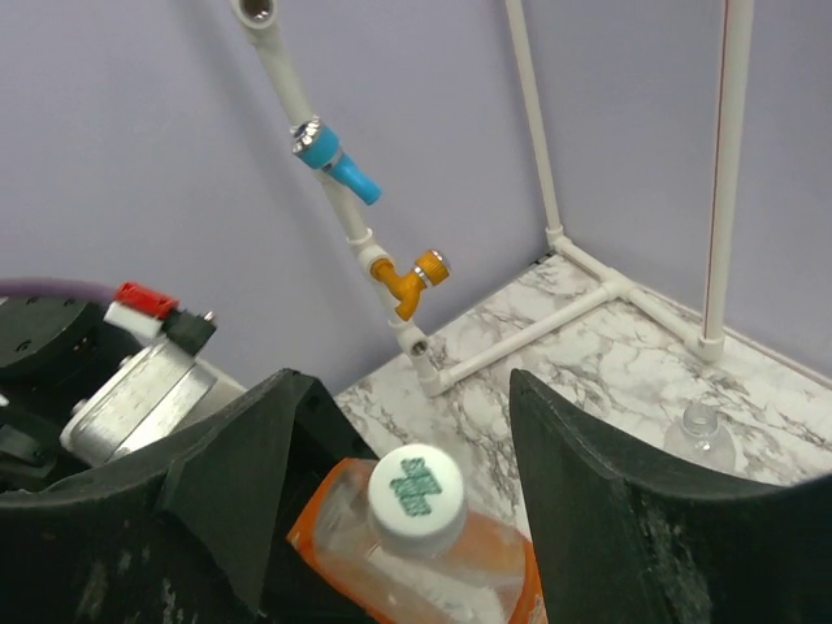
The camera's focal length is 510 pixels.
Sorting objects by depth in ascending order, with depth measured from the camera, which comes first, the bottle at x=388, y=529 or the orange valve?
=> The bottle
Would a depth camera at this viewpoint give the orange valve a greater depth reading than the white cap at x=417, y=488?
=> Yes
